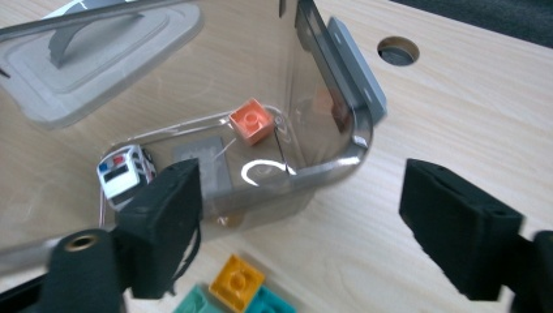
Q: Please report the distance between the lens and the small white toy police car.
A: 9 inches.
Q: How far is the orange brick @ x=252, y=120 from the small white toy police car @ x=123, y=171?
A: 5 inches.
